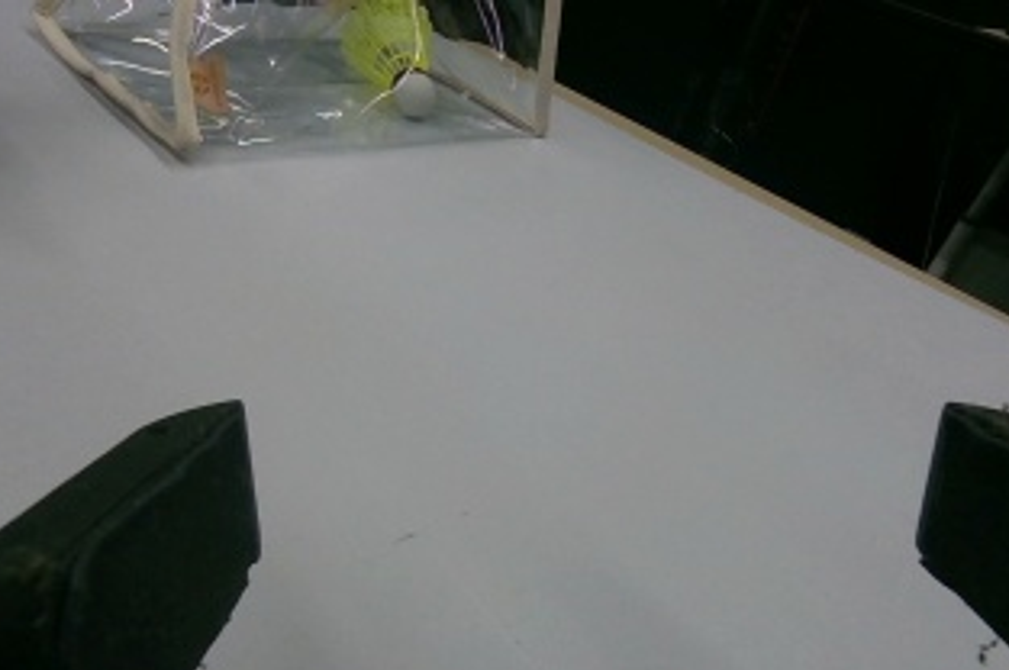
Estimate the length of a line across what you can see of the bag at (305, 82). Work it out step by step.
True size ≈ 27.4 cm
Opposite edges: (88, 82), (552, 82)
Size in pixels = 552 − 88 = 464 px
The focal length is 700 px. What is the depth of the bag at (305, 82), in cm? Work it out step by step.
Depth = focal length × true size ÷ size in pixels = 700 × 27.4 ÷ 464 = 41.3 cm
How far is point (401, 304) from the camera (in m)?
0.29
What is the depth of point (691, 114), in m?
1.93
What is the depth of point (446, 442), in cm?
22.8
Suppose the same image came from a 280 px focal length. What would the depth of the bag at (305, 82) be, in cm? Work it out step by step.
Depth = focal length × true size ÷ size in pixels = 280 × 27.4 ÷ 464 = 16.5 cm
